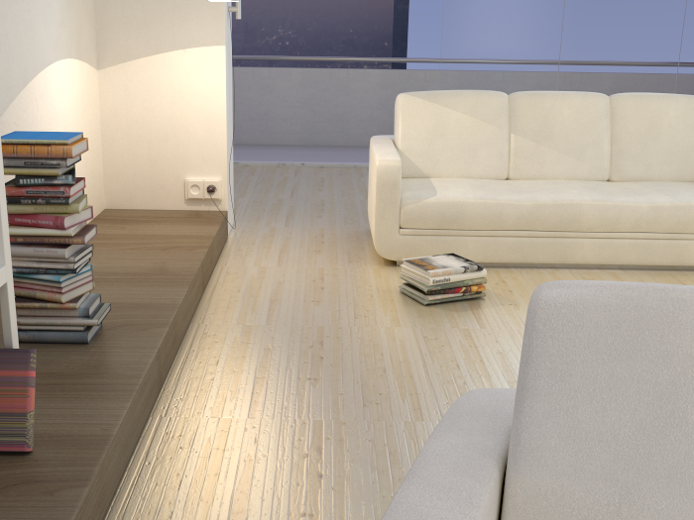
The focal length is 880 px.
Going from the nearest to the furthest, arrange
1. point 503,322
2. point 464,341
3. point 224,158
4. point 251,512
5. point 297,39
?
point 251,512, point 464,341, point 503,322, point 224,158, point 297,39

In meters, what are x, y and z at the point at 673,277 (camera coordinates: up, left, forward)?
(-0.09, -1.66, 4.53)

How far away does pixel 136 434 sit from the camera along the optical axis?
102 inches

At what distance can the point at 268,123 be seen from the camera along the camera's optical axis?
8612 millimetres

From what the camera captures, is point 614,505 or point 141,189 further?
point 141,189

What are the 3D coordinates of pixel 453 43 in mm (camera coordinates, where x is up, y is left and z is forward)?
(1806, -885, 7391)

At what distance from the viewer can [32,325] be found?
2.95m

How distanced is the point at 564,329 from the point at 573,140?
3860mm

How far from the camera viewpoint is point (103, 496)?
2.20 metres

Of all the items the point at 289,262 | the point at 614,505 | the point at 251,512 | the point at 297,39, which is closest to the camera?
the point at 614,505

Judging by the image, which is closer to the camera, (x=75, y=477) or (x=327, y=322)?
(x=75, y=477)

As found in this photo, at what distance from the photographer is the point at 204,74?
486 cm

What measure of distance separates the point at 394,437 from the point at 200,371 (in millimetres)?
829

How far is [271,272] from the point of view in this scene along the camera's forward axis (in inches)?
174

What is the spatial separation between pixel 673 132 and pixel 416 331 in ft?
7.60

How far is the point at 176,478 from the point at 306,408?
591 millimetres

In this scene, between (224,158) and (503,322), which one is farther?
(224,158)

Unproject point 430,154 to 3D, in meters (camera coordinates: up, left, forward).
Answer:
(0.60, -0.47, 5.00)

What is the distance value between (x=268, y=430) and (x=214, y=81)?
267 centimetres

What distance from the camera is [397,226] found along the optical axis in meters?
4.53

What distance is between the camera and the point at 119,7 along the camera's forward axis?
476 centimetres

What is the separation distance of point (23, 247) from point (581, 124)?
3.31 metres

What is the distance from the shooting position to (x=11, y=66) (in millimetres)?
3489
